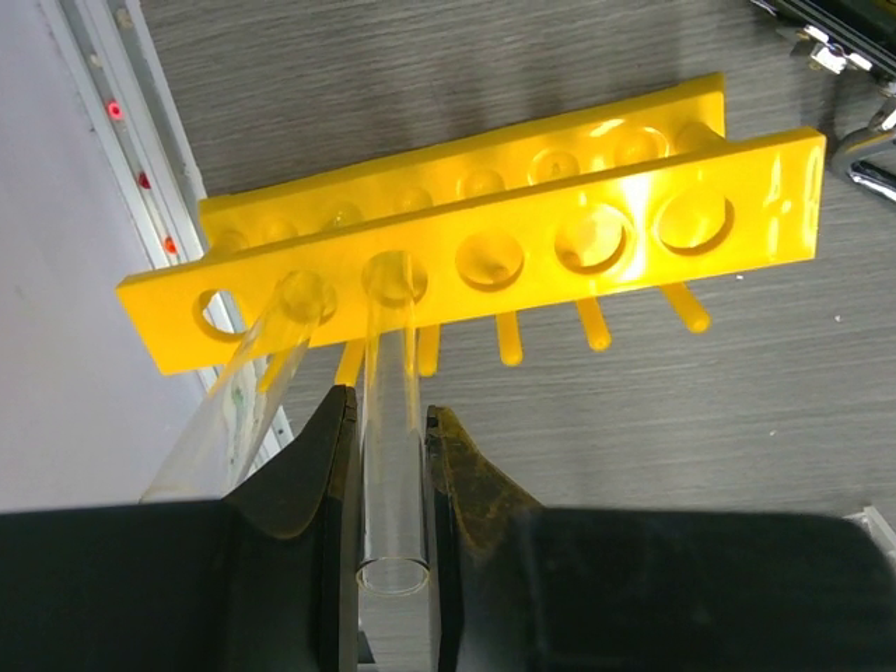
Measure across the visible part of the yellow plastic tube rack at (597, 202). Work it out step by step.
Actual span ≈ 22.3 cm
Edge pixels: (144, 341), (820, 175)
Span in the image = sqrt((820 - 144)^2 + (341 - 175)^2) = 696 px
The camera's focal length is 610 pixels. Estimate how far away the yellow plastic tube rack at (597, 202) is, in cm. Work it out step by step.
Depth = focal length * actual span / span in the image = 610 * 22.3 / 696 = 19.5 cm
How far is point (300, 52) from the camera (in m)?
0.251
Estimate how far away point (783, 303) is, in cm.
29.1
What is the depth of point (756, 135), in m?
0.253
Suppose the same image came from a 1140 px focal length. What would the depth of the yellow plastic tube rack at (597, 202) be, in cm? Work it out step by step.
Depth = focal length * actual span / span in the image = 1140 * 22.3 / 696 = 36.5 cm
